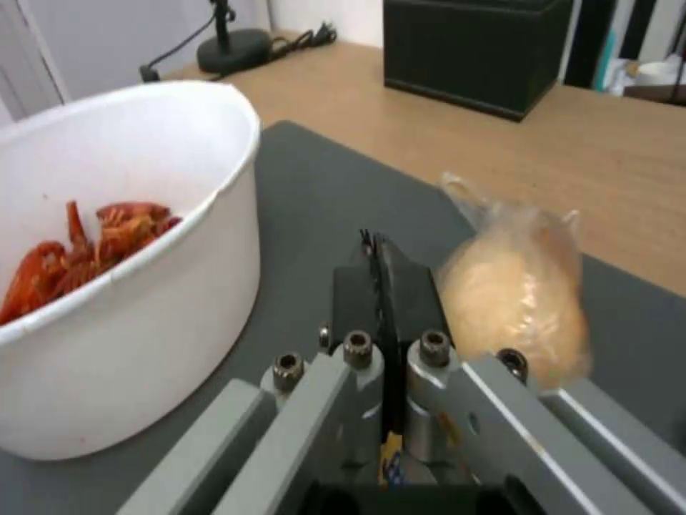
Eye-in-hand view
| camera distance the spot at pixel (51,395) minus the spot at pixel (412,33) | -29.2 centimeters |
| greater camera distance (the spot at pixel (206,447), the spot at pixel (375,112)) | The spot at pixel (375,112) |
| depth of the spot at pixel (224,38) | 65.1 centimeters |
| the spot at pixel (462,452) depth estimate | 8.1 centimeters |
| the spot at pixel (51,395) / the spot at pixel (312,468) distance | 15.5 centimeters |
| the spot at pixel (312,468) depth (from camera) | 6.5 centimeters |
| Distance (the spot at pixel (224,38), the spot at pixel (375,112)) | 36.6 centimeters |
